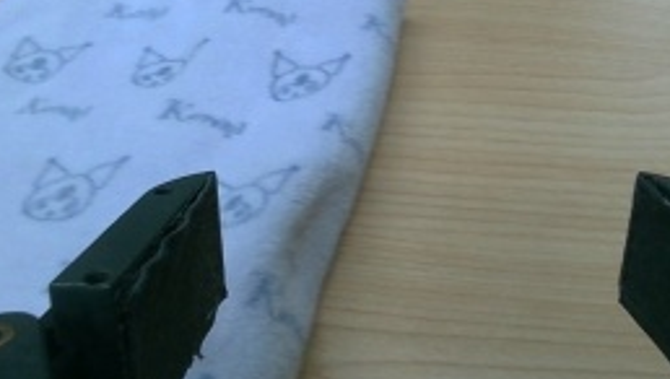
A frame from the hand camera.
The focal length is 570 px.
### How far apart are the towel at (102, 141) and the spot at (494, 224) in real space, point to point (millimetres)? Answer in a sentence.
The vector from the towel at (102, 141) to the spot at (494, 224) has a length of 121 millimetres.

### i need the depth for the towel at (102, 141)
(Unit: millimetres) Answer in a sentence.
The distance from the camera to the towel at (102, 141) is 176 millimetres.

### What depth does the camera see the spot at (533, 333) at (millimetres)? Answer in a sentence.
Measured from the camera, the spot at (533, 333) is 143 millimetres away.

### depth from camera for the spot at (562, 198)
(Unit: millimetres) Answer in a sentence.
From the lens, the spot at (562, 198) is about 171 millimetres away.

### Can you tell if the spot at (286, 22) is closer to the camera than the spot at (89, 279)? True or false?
False

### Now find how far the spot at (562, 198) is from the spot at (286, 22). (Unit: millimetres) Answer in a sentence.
The segment joining the spot at (286, 22) and the spot at (562, 198) has a length of 116 millimetres.

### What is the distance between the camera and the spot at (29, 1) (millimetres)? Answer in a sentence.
The spot at (29, 1) appears at a camera distance of 239 millimetres.

